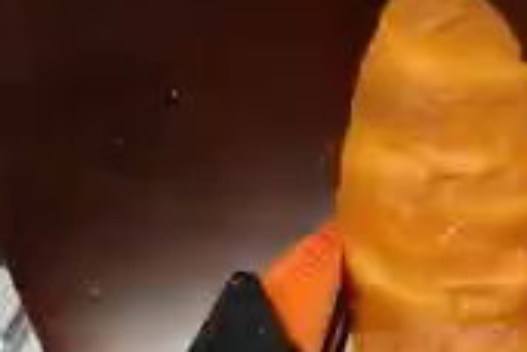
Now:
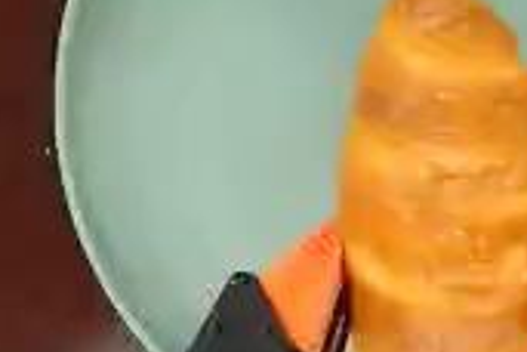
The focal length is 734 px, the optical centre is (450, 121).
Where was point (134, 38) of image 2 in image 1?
out of view
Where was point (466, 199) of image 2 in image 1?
moved
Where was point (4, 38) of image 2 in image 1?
out of view
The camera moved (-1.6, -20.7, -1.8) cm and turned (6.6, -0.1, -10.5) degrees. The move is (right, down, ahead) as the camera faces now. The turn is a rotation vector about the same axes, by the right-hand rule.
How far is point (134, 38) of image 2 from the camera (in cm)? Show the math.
Same point in image 1: out of view, so can't triangulate
Depth by eye ~ 20.9 cm
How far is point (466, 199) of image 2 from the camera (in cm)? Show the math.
Same point in image 1: it moved, so can't triangulate
Depth by eye ~ 15.6 cm
